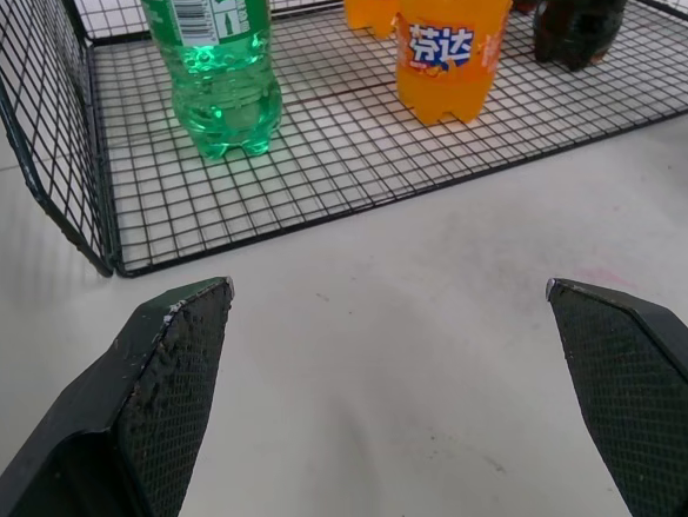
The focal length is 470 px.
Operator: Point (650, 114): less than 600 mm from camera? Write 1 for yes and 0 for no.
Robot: 1
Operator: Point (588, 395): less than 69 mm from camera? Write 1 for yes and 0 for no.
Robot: 0
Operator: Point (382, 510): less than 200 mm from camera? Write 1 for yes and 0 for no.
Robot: 1
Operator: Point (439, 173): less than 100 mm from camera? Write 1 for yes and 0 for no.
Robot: 0
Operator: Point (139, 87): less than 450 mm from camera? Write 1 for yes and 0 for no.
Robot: 1
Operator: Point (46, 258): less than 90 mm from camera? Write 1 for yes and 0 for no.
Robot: 0
